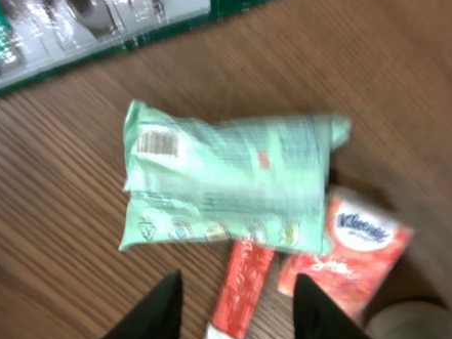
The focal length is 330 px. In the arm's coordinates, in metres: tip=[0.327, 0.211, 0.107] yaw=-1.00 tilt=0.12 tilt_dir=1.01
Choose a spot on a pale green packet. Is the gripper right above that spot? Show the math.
Pale green packet: at (228, 178)
Going straight down, the gripper lands at: (246, 184)
Error right in the picture: about -0.010 m
Error up in the picture: about 0.003 m
Picture right, in the arm's axes = (cos(yaw), sin(yaw)) = (cos(-1.00), sin(-1.00)) = (0.540, -0.841)
Picture up, in the arm's axes = (-sin(yaw), cos(yaw)) = (0.841, 0.540)
Move = error right * picture right + error up * picture up = -0.010 * (0.540, -0.841) + 0.003 * (0.841, 0.540) = (-0.003, 0.010) m
Target = tip + move = (0.327, 0.211) + (-0.003, 0.010) = (0.324, 0.221) m
Distance to move = sqrt((-0.003)^2 + 0.010^2) = 0.010 m
Lined up (within 0.02 m)? 0.010 < 0.02, so yes
